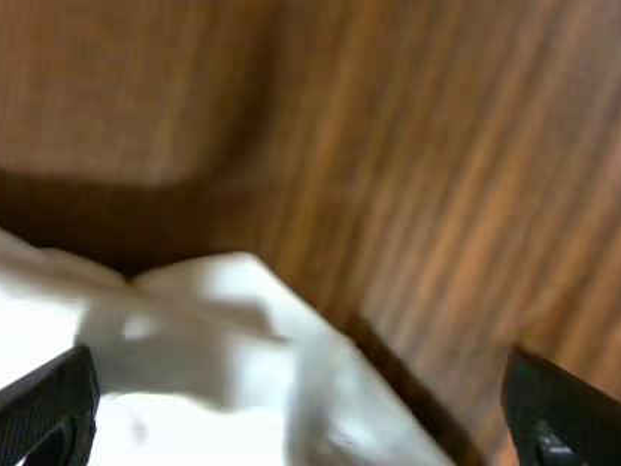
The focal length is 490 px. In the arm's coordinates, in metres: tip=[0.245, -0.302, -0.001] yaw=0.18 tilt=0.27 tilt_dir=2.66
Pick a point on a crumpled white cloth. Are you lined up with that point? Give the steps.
Crumpled white cloth: pixel (17, 347)
Spot straight below the gripper: (314, 364)
Gap right in the picture ≈ -0.062 m
Gap up in the picture ≈ 0.001 m
Picture right, in the arm's axes = (cos(yaw), sin(yaw)) = (cos(0.18), sin(0.18)) = (0.984, 0.179)
Picture up, in the arm's axes = (-sin(yaw), cos(yaw)) = (-0.179, 0.984)
Move = gap right × picture right + gap up × picture up = -0.062 × (0.984, 0.179) + 0.001 × (-0.179, 0.984) = (-0.061, -0.010) m
Goal = tip + move = (0.245, -0.302) + (-0.061, -0.010) = (0.184, -0.312) m
Distance to move = √((-0.061)² + (-0.010)²) = 0.062 m
Lined up (within 0.02 m)? 0.062 ≥ 0.02, so no
